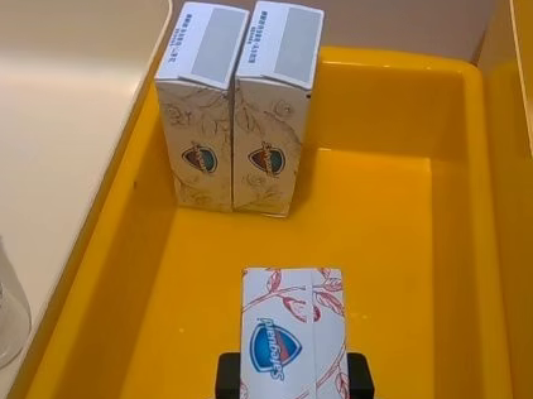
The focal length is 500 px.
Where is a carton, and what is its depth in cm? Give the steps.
Pixel: (292, 328)
Opposite edges: (240, 364), (347, 364)
Span in the image = 347 - 240 = 107 px
Actual span: about 3.3 cm
Depth = focal length * actual span / span in the image = 500 * 3.3 / 107 = 15.4 cm
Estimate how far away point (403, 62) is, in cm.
27.4
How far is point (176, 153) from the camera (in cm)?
26.7
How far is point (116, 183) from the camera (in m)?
0.23
